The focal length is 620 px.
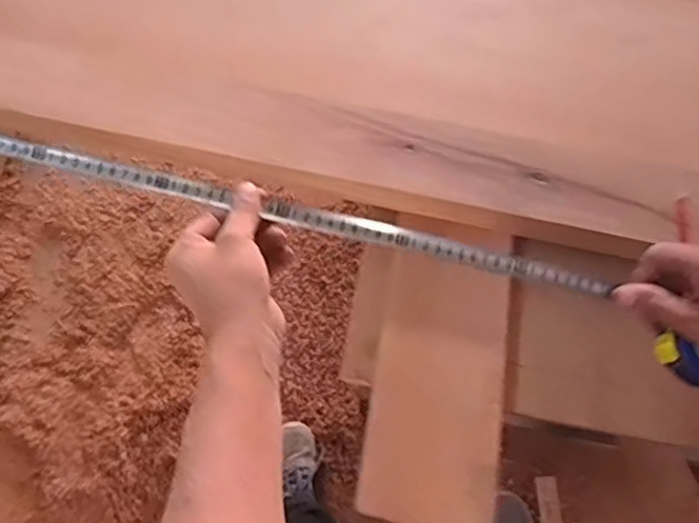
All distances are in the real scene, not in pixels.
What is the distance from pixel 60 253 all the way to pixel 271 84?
1058 mm

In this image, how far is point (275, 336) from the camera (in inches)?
17.38

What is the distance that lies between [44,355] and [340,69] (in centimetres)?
112.7

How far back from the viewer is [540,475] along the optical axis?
1.405m

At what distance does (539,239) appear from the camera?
0.698 metres

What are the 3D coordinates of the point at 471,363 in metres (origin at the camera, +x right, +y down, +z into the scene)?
(0.129, 0.108, 0.669)

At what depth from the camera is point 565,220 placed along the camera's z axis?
0.666 meters

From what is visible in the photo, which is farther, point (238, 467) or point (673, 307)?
point (673, 307)

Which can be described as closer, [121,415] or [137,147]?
[137,147]

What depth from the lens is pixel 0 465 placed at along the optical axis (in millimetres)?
1402

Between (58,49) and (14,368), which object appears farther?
(14,368)

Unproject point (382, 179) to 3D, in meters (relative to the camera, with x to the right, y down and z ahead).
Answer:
(0.036, -0.091, 0.681)

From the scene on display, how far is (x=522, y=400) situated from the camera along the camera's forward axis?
0.710 metres

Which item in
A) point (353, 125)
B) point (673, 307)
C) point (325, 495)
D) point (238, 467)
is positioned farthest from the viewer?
point (325, 495)

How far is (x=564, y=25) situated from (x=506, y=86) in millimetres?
125

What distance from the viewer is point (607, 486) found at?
1.382 metres

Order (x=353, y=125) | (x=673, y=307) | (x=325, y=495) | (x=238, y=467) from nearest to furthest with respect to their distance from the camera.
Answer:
(x=238, y=467) < (x=673, y=307) < (x=353, y=125) < (x=325, y=495)

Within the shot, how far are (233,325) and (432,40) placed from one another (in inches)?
18.83

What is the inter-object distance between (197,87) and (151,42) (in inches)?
3.50

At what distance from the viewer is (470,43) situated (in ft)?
2.384

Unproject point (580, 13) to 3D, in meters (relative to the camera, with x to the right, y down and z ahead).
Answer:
(0.283, -0.305, 0.754)

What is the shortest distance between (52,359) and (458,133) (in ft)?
3.923

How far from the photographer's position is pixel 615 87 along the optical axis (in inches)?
28.70
